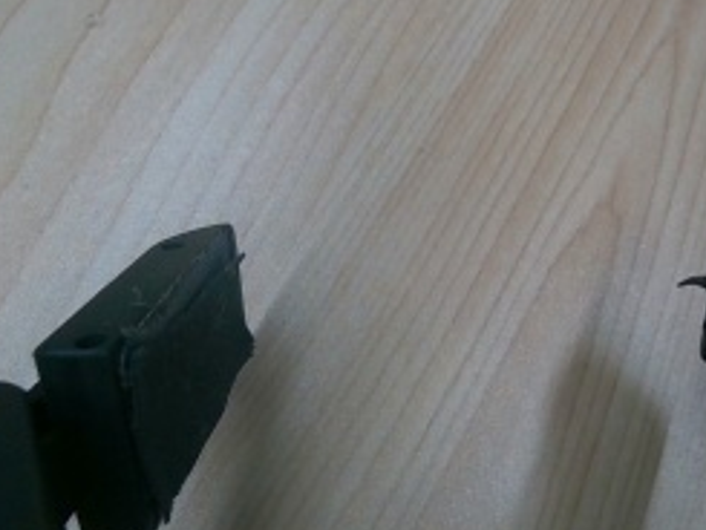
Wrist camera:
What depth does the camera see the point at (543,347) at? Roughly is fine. Approx. 11 centimeters
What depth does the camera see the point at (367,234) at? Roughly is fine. Approx. 12 centimeters
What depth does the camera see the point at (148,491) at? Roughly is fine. Approx. 7 centimeters
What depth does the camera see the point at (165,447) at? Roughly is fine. Approx. 7 centimeters
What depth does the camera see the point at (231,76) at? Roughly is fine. Approx. 13 centimeters
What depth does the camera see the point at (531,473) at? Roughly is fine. Approx. 10 centimeters
